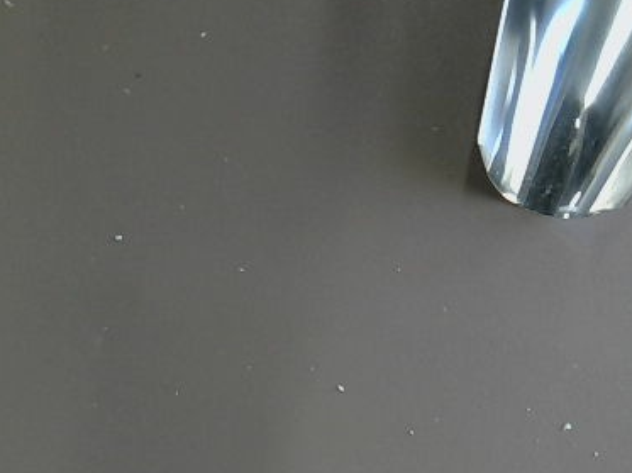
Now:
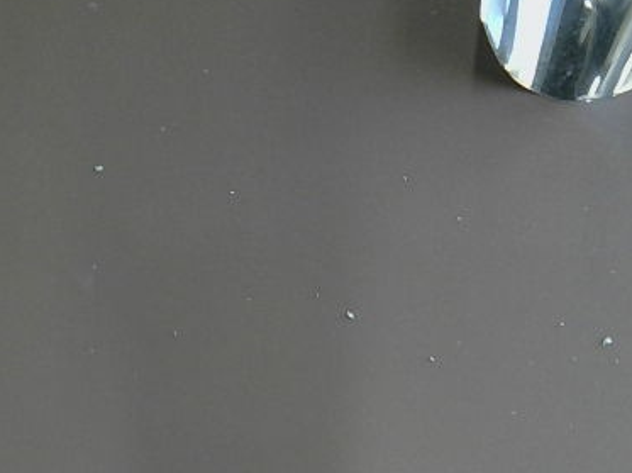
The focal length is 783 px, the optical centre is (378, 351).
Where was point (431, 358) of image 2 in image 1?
[411, 431]
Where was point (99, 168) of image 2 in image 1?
[118, 237]
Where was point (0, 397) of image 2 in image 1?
[2, 442]
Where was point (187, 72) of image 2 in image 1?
[209, 158]
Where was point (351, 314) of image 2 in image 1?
[341, 387]
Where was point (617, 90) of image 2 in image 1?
[591, 210]
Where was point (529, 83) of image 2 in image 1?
[513, 198]
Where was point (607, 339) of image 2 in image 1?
[567, 425]
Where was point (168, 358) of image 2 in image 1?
[168, 416]
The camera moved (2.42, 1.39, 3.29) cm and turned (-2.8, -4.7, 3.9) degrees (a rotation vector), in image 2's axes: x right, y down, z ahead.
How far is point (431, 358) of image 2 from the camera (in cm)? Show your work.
In image 1: (411, 431)
Lens distortion: small
Corrected for the turn = (411, 431) rotated by (2.8, 4.7, -3.9) degrees = (480, 388)
Parallax in x = 480 - 431 = 49 px
Pixels from centre = 480 - 378 = 102 px
Depth = (focal length × move right - pixels from centre × move ahead) / parallax = (783 × 2.42 - 102 × 3.29) / 49 = (1894.86 - 335.58) / 49 = 1559.28 / 49 = 31.8 cm
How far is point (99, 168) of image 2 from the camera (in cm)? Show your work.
In image 1: (118, 237)
Lens distortion: small
Corrected for the turn = (118, 237) rotated by (2.8, 4.7, -3.9) degrees = (178, 216)
Parallax in x = 178 - 99 = 79 px
Pixels from centre = 178 - 378 = -200 px
Depth = (focal length × move right - pixels from centre × move ahead) / parallax = (783 × 2.42 - (-200) × 3.29) / 79 = (1894.86 - (-658)) / 79 = 2552.86 / 79 = 32.3 cm
